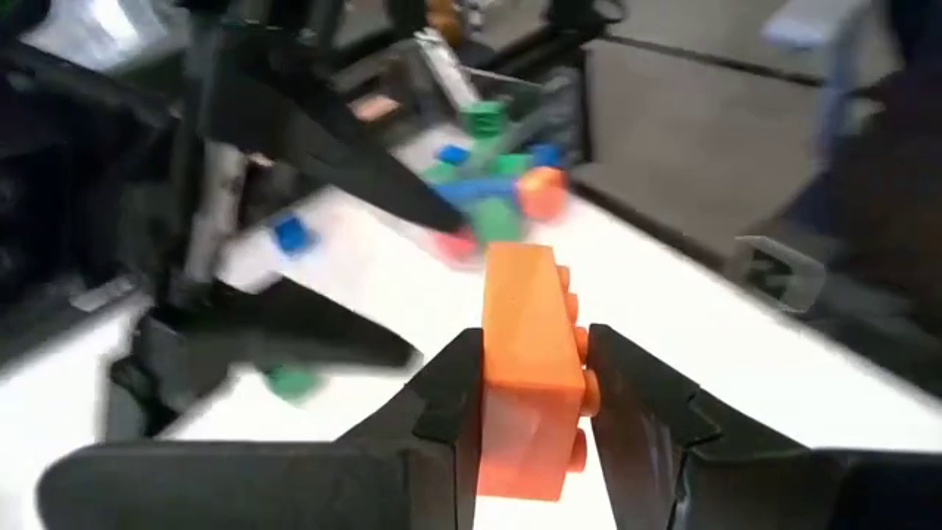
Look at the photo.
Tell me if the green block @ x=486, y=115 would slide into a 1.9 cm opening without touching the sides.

No

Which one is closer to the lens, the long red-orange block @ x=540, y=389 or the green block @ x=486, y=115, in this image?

long red-orange block

